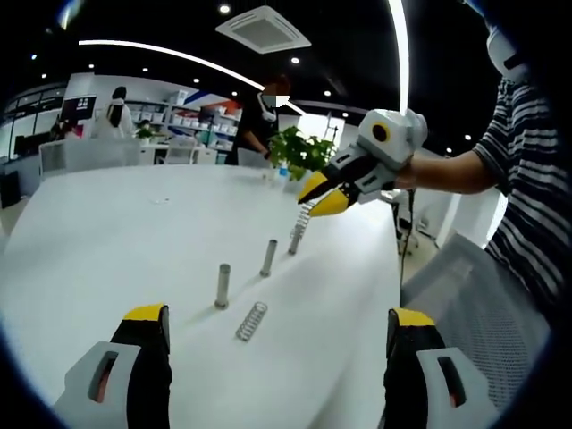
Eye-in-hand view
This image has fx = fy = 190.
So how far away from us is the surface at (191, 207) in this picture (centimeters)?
44.4 centimeters

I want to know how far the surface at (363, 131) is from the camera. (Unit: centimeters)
21.6 centimeters

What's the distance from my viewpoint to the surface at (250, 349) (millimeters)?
157 millimeters

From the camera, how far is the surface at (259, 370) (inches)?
5.3 inches

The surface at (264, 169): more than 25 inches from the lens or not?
yes

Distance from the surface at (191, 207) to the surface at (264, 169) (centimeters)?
114.4 centimeters

